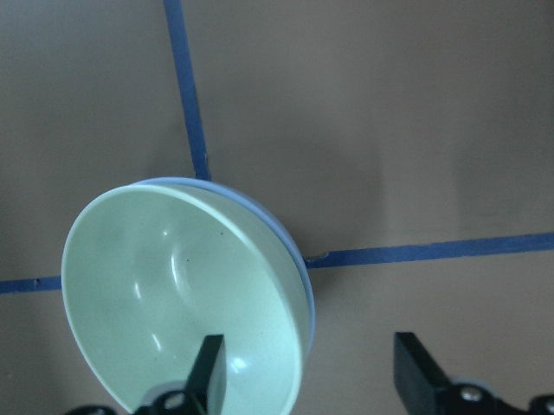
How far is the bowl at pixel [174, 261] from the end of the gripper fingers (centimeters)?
Around 12.2cm to the bowl at pixel [174, 261].

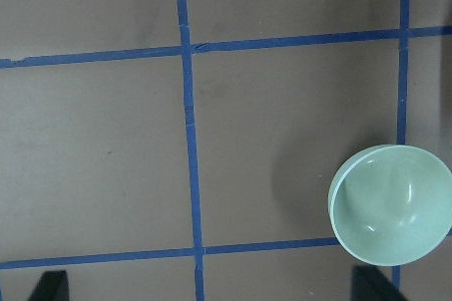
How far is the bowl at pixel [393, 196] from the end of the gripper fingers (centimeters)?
Around 44.6cm to the bowl at pixel [393, 196].

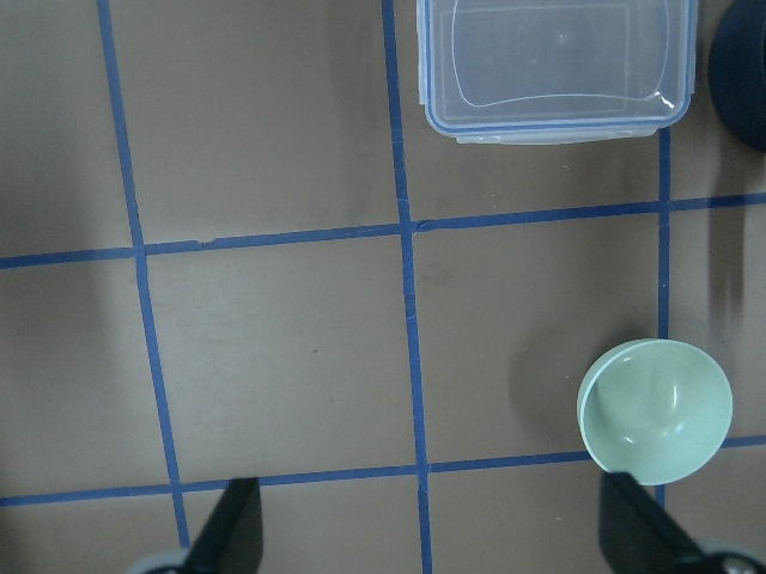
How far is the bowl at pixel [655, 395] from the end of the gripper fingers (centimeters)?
Around 45.0cm to the bowl at pixel [655, 395].

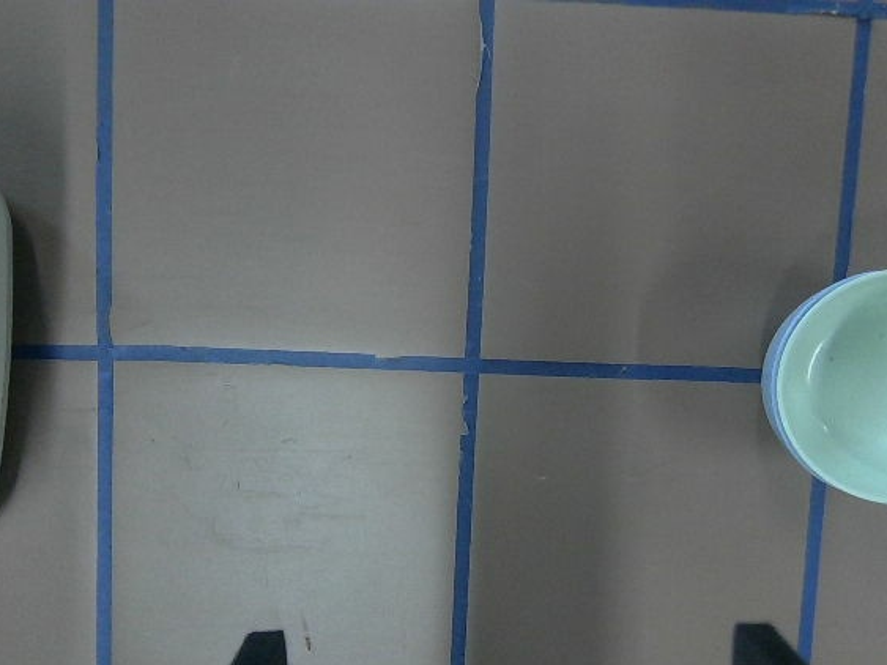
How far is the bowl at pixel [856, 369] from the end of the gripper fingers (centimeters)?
Around 41.5cm to the bowl at pixel [856, 369].

